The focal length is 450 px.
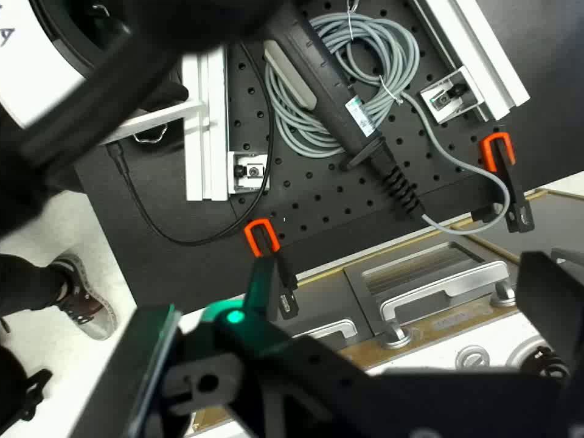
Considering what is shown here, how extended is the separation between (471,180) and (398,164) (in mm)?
86

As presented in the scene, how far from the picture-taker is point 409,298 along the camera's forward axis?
813 millimetres

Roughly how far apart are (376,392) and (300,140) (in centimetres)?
41.1

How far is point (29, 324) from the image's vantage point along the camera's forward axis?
4.244 ft

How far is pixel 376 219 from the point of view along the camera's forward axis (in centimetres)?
49.5

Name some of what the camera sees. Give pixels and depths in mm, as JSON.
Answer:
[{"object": "black table", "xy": [323, 213], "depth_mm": 484}]

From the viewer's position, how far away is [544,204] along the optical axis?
1.097 metres

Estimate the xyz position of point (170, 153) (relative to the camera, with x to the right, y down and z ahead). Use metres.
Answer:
(-0.129, -0.070, 0.487)

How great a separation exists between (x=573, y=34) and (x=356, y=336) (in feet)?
1.879

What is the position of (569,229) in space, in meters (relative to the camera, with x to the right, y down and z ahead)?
(0.568, 0.022, 0.880)

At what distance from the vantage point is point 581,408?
0.234 ft

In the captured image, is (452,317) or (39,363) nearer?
(452,317)

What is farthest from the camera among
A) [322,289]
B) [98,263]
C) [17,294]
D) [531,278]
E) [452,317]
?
[98,263]

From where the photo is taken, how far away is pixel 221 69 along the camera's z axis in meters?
0.442

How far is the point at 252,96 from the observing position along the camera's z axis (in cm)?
47.0

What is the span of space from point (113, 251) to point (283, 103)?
0.815 feet

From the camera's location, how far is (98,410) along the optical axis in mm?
81

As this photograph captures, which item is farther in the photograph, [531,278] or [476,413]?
[531,278]
